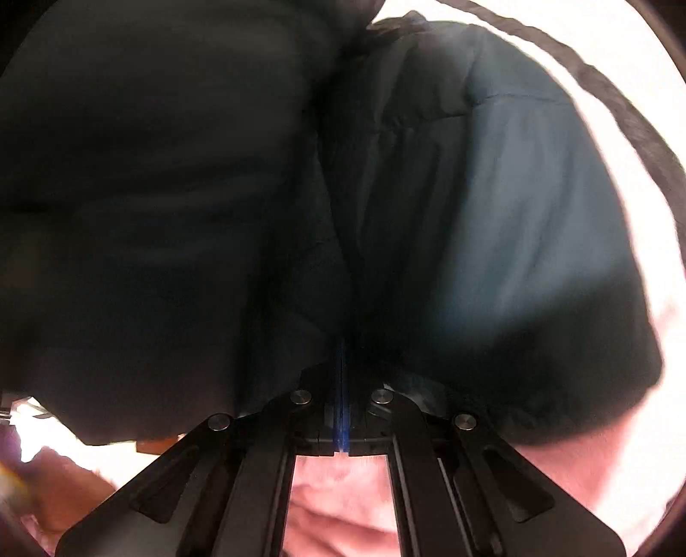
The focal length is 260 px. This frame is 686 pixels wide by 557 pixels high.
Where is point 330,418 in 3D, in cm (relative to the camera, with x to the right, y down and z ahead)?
(-0.3, 4.1, 7.2)

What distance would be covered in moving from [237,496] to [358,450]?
0.038 m

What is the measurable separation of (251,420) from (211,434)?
0.014 metres

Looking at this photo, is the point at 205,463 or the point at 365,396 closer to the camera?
the point at 205,463

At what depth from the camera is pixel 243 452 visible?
0.198 ft

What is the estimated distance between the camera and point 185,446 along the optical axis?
0.173 feet

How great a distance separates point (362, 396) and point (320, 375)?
0.063ft

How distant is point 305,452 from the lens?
6.6cm

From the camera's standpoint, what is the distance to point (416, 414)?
6.8cm

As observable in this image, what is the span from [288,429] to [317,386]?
2.3cm

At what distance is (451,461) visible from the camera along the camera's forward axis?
5.7 cm

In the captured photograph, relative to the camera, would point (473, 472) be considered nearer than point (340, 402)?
Yes

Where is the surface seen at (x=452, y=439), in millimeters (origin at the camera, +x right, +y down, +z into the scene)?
(32, 44, 60)

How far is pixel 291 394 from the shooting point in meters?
0.079

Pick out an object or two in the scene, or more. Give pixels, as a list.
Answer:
- jacket (494, 214)

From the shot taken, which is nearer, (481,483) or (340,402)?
(481,483)

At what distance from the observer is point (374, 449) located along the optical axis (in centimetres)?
6.6

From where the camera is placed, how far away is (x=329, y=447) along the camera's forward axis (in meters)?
0.065
